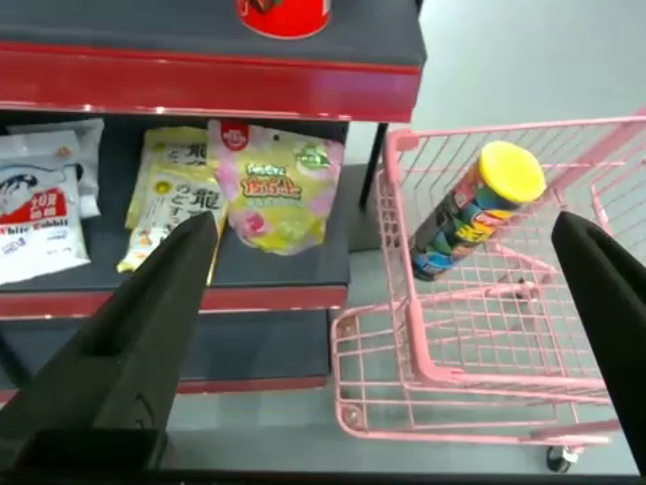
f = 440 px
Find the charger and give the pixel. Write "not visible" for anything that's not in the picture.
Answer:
not visible
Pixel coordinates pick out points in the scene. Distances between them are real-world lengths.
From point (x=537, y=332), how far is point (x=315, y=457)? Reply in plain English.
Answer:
In the real scene, point (x=537, y=332) and point (x=315, y=457) are separated by 65.4 centimetres, point to point.
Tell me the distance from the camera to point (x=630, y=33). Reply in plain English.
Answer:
The depth of point (x=630, y=33) is 193.1 centimetres.
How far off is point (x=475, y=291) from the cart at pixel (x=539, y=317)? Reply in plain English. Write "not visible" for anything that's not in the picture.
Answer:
As the crow flies, the cart at pixel (x=539, y=317) to point (x=475, y=291) is 18.1 centimetres.
